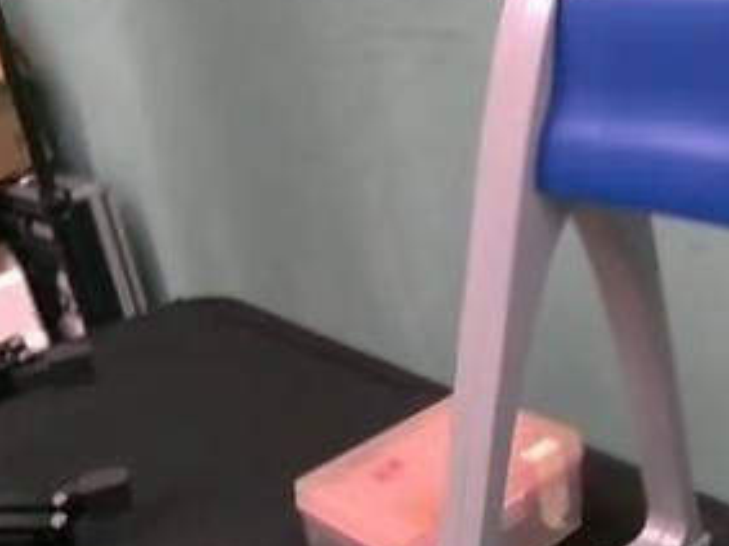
Of point (464, 374) and point (318, 24), the camera is farther from point (318, 24).
Of point (542, 330) and point (9, 279), the camera is farther from point (9, 279).
Of point (498, 451) and point (271, 114), the camera is farther from point (271, 114).
A straight line from point (498, 451) to point (464, 374) would be 2.9 cm long.
Point (266, 189) sits 136.3 cm from the camera.
Going straight from point (318, 24) to point (542, 330) covers 41.3 cm.
